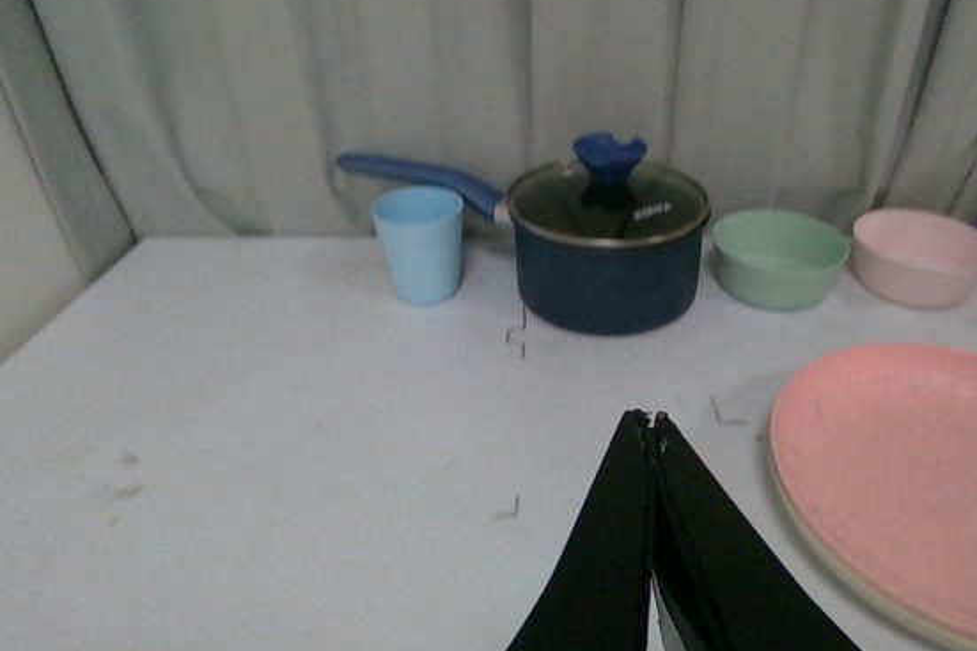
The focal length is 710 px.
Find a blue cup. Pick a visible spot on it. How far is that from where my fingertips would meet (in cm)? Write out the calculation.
Where the fingertips would meet: at (629, 416), depth ≈ 10.2 cm
Blue cup: at (415, 217), depth ≈ 62.0 cm
Forward = object depth - fingertip depth = 62.0 - 10.2 = 51.8 cm
Right of the fingertips ≈ -14.1 cm
Down from the fingertips ≈ -6.5 cm
Straight-line distance = sqrt(forward^2 + right^2 + down^2) = sqrt(51.8^2 + (-14.1)^2 + (-6.5)^2) = 54.1 cm
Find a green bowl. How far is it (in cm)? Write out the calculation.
Pixel: (763, 270)
Edges: (717, 259), (846, 259)
Apparent span = 846 - 717 = 129 px
True span ≈ 11.0 cm
Depth = focal length * true span / apparent span = 710 * 11.0 / 129 = 60.5 cm
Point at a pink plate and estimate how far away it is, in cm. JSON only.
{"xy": [960, 486], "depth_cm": 42.0}
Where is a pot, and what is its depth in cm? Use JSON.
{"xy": [573, 282], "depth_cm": 54.8}
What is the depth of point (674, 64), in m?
0.608
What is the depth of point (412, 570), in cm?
38.6
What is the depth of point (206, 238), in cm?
71.7
